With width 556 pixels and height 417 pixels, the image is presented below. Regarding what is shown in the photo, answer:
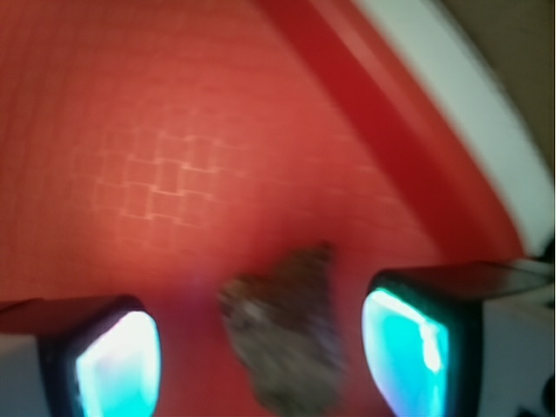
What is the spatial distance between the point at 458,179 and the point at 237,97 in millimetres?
67

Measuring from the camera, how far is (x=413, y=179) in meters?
0.08

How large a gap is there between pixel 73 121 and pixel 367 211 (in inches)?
3.64

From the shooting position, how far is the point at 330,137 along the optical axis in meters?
0.09

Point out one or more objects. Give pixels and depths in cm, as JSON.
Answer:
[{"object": "rock", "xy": [285, 331], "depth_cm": 5.5}]

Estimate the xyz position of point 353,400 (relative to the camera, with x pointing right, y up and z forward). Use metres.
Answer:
(0.028, -0.059, 0.086)

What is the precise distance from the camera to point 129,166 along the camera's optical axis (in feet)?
0.27

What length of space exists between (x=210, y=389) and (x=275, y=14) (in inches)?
4.48

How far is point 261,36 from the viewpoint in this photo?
0.281 feet

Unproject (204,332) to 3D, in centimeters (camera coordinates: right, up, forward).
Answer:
(-1.7, -3.5, 8.3)

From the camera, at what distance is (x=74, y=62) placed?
8.1 cm

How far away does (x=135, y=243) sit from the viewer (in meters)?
0.08

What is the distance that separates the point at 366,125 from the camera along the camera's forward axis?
0.278ft

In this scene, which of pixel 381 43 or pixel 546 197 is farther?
pixel 546 197

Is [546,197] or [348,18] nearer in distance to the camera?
[348,18]

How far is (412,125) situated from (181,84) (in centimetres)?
6.7

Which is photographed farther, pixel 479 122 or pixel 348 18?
pixel 479 122

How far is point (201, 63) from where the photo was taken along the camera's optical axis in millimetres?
84
